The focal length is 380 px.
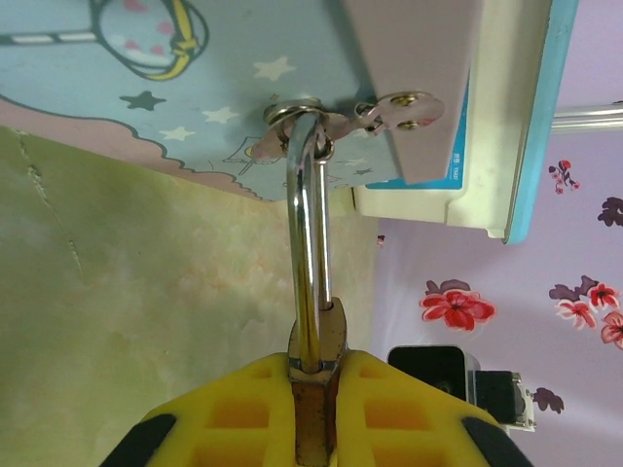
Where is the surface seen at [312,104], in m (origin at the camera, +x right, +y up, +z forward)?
(0.000, 0.024, 0.072)

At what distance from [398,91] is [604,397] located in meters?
0.682

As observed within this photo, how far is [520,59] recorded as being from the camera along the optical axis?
0.961ft

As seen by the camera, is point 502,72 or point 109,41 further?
point 502,72

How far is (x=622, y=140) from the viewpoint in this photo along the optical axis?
68.3 cm

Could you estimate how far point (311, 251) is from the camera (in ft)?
0.235

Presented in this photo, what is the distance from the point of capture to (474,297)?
2.124 feet

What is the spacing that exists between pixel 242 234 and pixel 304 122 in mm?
122

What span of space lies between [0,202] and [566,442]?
69.7 centimetres

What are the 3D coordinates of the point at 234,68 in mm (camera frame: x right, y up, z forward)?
(-12, 26, 61)

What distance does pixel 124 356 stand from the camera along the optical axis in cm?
11.5

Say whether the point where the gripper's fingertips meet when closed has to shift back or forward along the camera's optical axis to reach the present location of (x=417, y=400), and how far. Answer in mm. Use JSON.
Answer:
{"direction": "back", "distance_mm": 25}

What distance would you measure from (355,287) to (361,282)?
0.041 m

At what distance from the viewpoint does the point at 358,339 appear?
1.666 feet

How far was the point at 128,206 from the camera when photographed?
0.116 metres

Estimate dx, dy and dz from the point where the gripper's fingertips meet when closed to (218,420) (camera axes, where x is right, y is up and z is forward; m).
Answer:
(-0.019, -0.006, -0.024)

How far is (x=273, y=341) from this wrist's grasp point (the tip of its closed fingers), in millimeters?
137

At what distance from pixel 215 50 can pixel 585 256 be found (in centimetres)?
74.1

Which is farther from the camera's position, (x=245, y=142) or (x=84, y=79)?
(x=245, y=142)

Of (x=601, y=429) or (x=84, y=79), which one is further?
(x=601, y=429)

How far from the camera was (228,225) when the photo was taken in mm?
174

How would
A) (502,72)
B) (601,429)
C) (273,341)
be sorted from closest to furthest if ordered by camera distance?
(273,341), (502,72), (601,429)

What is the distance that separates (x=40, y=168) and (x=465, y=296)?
2.174 feet

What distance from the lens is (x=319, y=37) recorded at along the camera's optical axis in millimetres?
54

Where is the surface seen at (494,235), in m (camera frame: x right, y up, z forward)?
(0.198, -0.003, 0.410)

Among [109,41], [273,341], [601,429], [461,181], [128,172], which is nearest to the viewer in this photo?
[109,41]

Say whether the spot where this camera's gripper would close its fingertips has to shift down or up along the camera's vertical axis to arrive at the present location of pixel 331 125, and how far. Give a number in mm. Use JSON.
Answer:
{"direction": "up", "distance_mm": 51}
